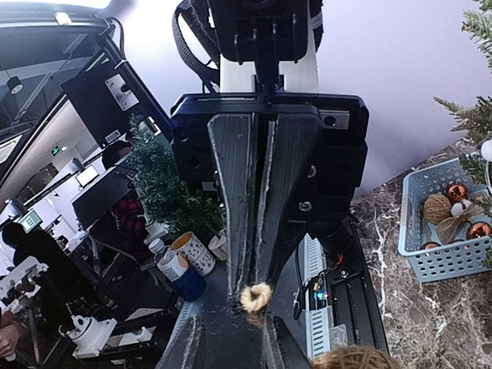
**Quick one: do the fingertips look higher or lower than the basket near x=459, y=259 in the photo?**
Lower.

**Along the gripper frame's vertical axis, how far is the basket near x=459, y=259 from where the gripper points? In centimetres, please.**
Down by 15.5 centimetres.

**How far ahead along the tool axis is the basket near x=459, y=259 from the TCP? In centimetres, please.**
18.2 centimetres.

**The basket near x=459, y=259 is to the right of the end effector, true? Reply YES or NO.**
YES.

